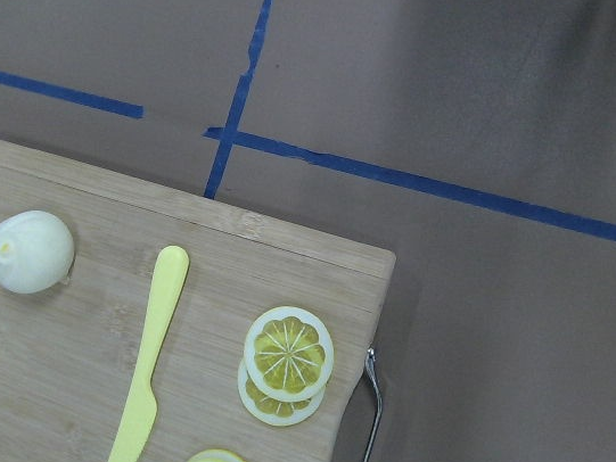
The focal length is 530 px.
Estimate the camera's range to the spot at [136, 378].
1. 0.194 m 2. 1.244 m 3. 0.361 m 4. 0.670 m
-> 3
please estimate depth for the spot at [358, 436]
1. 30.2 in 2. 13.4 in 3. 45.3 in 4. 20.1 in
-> 2
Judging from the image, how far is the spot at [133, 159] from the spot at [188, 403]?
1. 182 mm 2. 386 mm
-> 1
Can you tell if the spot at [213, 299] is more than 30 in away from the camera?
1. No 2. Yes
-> 1
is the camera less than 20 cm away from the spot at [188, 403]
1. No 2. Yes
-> 1
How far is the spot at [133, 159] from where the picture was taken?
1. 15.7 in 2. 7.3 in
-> 1
